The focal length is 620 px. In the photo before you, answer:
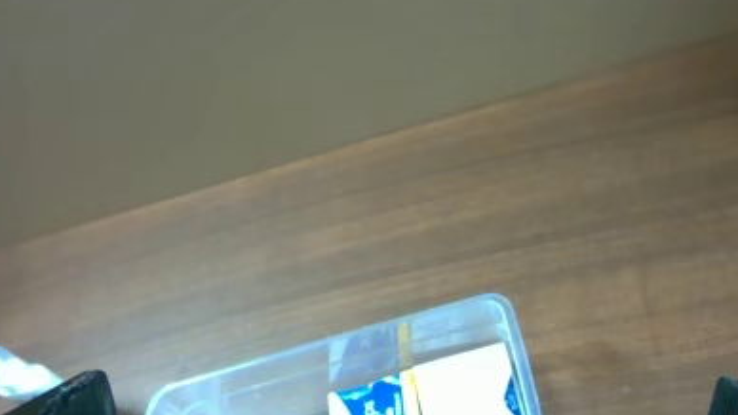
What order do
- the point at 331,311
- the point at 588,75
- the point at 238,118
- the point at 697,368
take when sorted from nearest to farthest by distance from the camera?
the point at 697,368 < the point at 331,311 < the point at 588,75 < the point at 238,118

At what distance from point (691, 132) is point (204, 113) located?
1.886 feet

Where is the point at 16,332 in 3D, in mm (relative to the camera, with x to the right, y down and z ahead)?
(-449, 158, 843)

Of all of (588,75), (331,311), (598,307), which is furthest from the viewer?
(588,75)

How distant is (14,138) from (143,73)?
0.707 feet

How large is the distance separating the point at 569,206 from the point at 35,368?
0.551 m

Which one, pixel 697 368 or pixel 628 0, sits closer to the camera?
pixel 697 368

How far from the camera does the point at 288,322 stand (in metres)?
0.672

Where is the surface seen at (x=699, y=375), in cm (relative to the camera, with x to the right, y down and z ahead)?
(26.0, 13.3, 46.8)

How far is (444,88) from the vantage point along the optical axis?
75.7 centimetres

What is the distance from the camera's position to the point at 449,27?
2.270 feet

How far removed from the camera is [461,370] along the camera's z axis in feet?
1.663

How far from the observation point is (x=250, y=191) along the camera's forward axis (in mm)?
848

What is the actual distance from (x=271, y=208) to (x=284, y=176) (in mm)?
56

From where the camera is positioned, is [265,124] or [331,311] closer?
[331,311]

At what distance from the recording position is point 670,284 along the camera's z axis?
0.524 m

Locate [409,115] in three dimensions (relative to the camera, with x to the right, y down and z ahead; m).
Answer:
(0.055, -0.119, 0.790)

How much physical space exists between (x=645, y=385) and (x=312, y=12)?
19.67 inches

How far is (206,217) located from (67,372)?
0.238 meters

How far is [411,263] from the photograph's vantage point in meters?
0.657

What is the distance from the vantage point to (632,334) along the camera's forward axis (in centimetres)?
51.1

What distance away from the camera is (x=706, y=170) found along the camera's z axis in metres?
0.582
